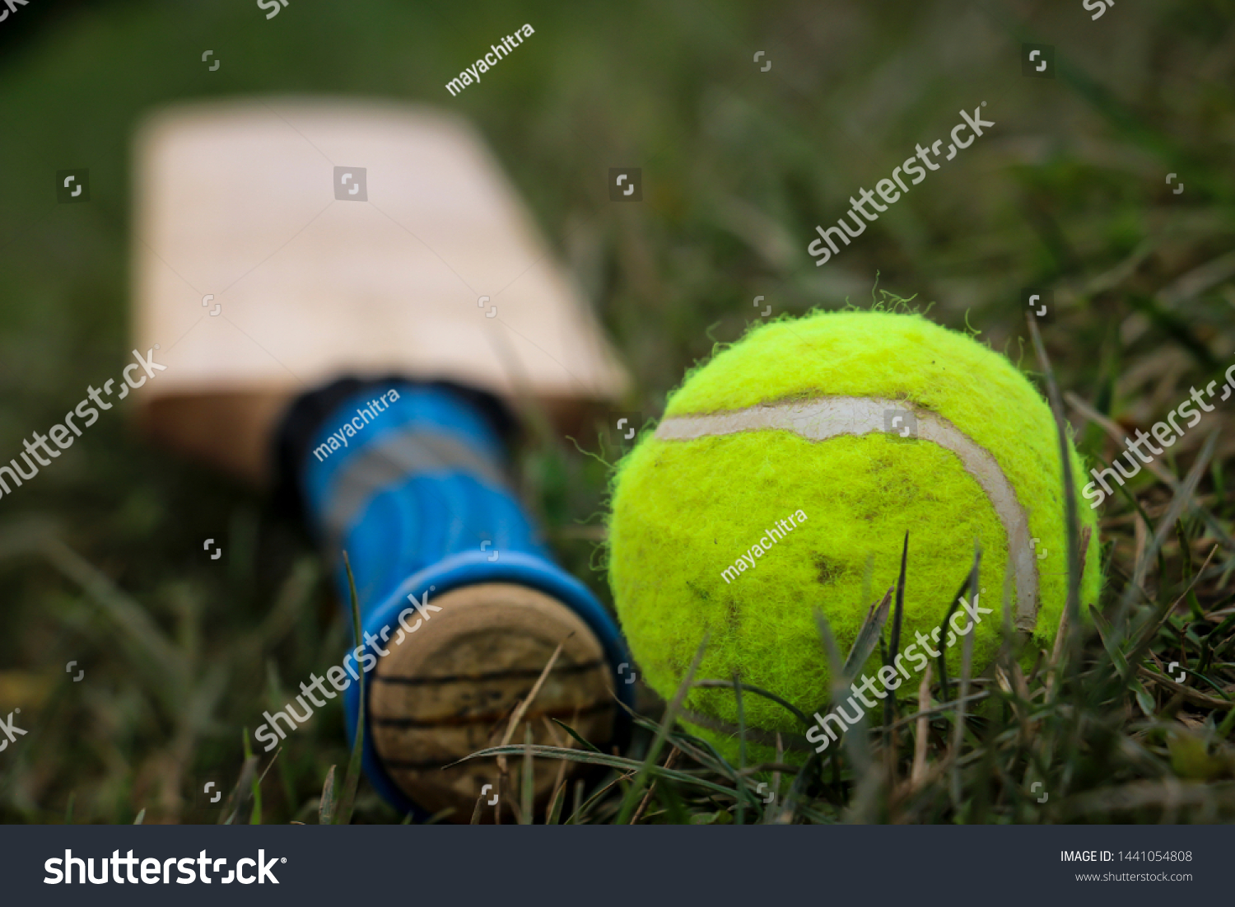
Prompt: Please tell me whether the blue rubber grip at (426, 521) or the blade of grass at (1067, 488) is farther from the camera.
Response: the blue rubber grip

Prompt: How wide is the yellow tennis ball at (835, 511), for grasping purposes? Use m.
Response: 0.061 m

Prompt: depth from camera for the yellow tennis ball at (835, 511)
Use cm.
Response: 19.6 cm

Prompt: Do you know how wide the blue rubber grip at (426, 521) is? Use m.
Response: 0.032 m

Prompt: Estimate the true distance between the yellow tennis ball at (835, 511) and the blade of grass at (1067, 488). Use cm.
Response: 2.8 cm

